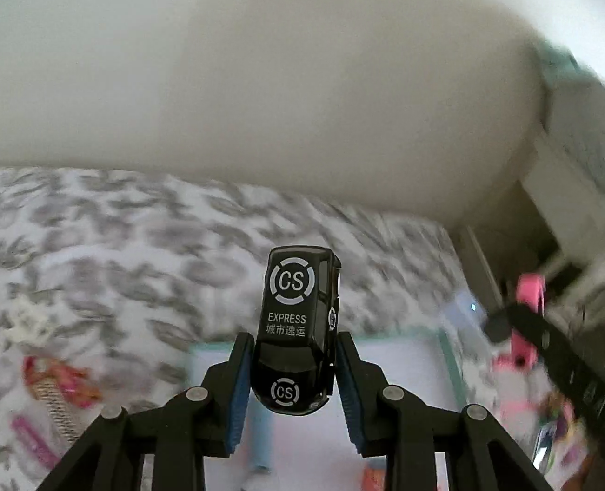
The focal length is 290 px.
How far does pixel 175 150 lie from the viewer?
1.290 feet

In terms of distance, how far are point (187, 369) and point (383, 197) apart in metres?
0.422

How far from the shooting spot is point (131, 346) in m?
0.227

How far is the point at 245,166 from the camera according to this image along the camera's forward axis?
1.417ft

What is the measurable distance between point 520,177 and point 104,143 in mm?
738

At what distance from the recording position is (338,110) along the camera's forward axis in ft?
1.244

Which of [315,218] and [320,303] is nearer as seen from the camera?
[320,303]

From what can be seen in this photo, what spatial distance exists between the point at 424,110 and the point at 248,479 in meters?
0.513

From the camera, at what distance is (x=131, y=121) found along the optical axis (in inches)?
13.58

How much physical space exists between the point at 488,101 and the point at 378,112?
0.201m

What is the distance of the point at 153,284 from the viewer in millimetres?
273

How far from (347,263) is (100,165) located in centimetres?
42.8

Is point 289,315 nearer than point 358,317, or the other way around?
point 289,315

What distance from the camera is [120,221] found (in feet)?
1.020

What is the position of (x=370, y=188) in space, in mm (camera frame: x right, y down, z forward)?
(120, -101, 487)

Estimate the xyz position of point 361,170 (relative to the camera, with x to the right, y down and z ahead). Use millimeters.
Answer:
(97, -126, 458)

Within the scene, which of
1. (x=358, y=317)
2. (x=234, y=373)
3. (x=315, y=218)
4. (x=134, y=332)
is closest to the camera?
(x=234, y=373)

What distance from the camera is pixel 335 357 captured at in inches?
4.17

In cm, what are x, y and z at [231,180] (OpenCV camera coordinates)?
(-11.3, -10.8, 44.6)

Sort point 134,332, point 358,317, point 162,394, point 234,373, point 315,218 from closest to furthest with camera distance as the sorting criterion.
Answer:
point 234,373 < point 162,394 < point 134,332 < point 358,317 < point 315,218

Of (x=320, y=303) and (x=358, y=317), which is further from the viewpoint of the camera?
(x=358, y=317)

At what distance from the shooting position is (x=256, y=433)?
0.183 m

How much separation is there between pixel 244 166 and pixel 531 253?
2.502 ft
